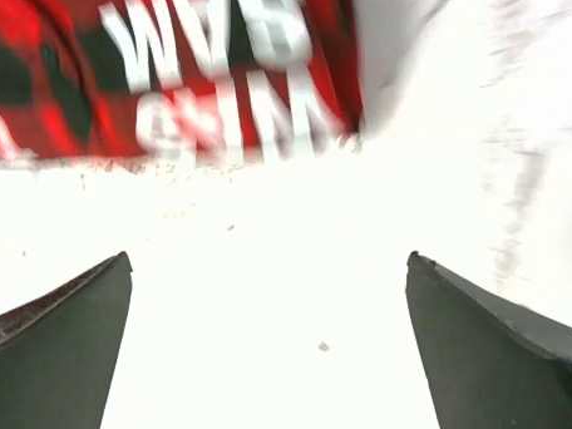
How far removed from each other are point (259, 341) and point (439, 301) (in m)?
0.185

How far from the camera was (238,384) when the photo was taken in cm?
30.3

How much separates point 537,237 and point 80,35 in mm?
226

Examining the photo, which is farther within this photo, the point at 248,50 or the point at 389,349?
the point at 389,349

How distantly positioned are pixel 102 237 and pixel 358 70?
214 millimetres

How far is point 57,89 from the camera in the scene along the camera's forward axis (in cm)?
25.5

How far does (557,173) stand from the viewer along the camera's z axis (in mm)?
203

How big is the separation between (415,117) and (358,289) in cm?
9.1

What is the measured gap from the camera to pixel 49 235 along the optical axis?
371mm

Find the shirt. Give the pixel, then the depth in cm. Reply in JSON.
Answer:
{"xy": [138, 23], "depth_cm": 21.2}

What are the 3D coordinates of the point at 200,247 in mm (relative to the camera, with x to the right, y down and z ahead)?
(-53, 20, 301)

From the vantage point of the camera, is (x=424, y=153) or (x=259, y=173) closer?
(x=424, y=153)

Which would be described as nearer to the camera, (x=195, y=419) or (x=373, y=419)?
(x=373, y=419)

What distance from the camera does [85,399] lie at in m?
0.113

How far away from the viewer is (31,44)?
0.241 metres

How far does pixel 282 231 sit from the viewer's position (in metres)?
0.270

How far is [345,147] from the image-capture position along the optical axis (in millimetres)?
245

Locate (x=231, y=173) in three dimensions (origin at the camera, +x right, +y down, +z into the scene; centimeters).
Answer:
(-3.1, -2.3, 28.0)
